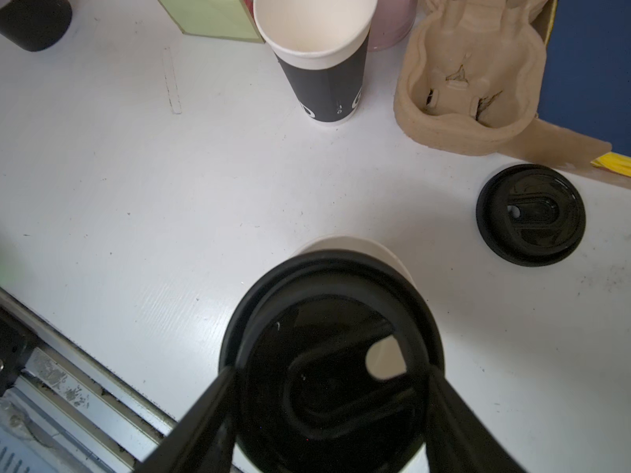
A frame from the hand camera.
1. How far away from the viewer does pixel x=187, y=261 sit?
29.0 cm
2. Estimate how far pixel x=177, y=281 lies from pixel x=102, y=228 in the physical scene.
11.1 cm
3. Determine the distance from pixel x=187, y=261 to pixel x=281, y=366.
23.0 cm
4. Pixel x=40, y=262 from pixel x=418, y=439, distance?
41.7 cm
5. From the camera, how far is pixel x=102, y=228?
31.3 cm
6. Is the distance from the camera to pixel x=32, y=230 greater than the distance to pixel x=418, y=439? Yes or no?
yes
